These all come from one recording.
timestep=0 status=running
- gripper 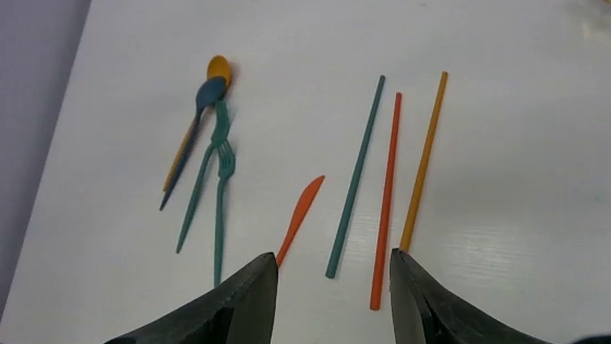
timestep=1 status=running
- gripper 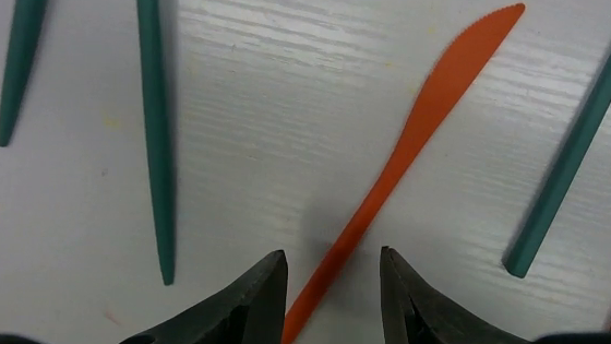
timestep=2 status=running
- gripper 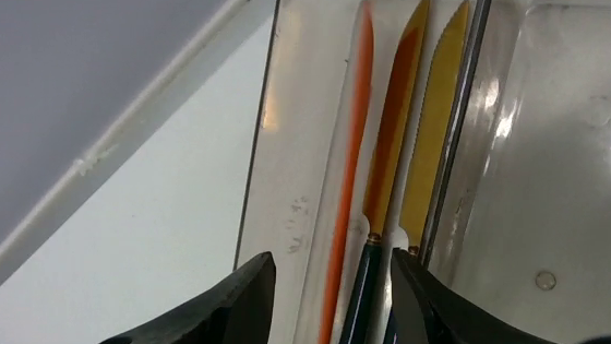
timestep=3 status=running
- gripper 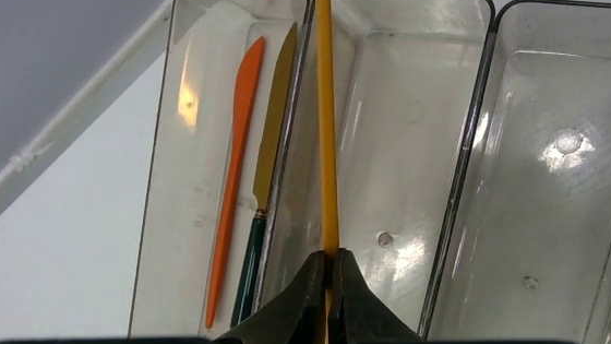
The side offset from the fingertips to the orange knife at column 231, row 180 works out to 3 inches left.
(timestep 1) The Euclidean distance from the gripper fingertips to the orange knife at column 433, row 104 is 3 inches.
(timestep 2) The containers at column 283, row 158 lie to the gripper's left.
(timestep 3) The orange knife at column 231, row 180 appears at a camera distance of 11 inches.
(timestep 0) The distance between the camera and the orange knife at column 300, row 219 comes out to 16 inches.
